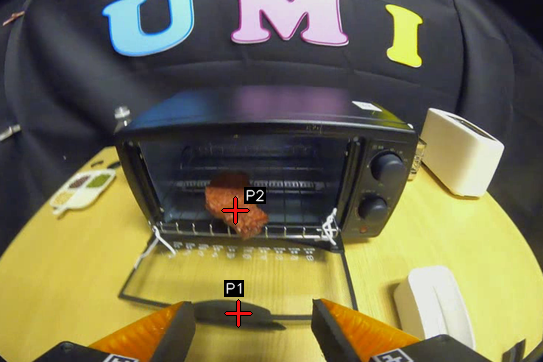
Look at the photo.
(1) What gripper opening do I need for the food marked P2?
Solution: about 0.052 meters
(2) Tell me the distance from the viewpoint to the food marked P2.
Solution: about 0.267 meters
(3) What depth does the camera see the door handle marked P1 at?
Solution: about 0.242 meters
